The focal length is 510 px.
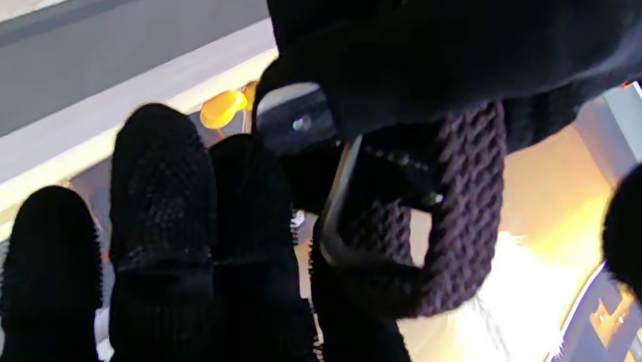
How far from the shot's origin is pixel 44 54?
1.348 feet

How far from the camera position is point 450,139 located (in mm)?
107

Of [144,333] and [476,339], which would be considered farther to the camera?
[476,339]

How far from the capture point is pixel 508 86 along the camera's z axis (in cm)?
9.8

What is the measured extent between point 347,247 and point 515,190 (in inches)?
28.17

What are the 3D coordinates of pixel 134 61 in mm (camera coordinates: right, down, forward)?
(-172, -109, 456)

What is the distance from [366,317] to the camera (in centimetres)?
11.4

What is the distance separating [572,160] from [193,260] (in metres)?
0.921

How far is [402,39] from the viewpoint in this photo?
0.319 feet

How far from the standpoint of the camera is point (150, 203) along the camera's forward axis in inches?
3.45

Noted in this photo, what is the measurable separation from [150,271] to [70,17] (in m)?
0.428

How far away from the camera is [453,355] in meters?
0.603

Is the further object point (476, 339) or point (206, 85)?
point (476, 339)

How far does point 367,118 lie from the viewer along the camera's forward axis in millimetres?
100

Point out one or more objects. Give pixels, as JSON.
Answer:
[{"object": "metal buckle", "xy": [337, 206]}]

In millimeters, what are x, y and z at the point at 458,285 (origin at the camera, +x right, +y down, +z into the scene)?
(29, 23, 112)

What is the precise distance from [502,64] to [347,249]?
50 mm
